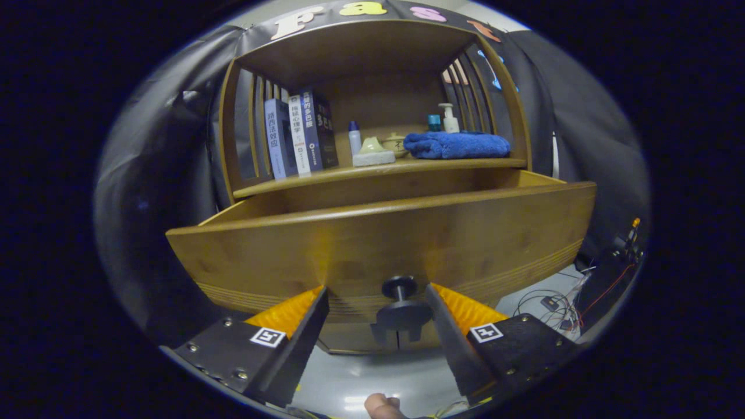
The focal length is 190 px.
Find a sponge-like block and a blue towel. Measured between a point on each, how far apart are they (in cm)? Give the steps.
Sponge-like block: at (363, 159), depth: about 29.9 cm
Blue towel: at (440, 144), depth: about 27.3 cm
Gap in the image plane: about 12.7 cm
Depth gap = 29.9 - 27.3 = 2.6 cm
Distance = sqrt(gap in the image plane^2 + depth gap^2) = sqrt(12.7^2 + 2.6^2) = 13.0 cm
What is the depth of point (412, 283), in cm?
13.7
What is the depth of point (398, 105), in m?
0.520
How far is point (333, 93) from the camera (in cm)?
50.1
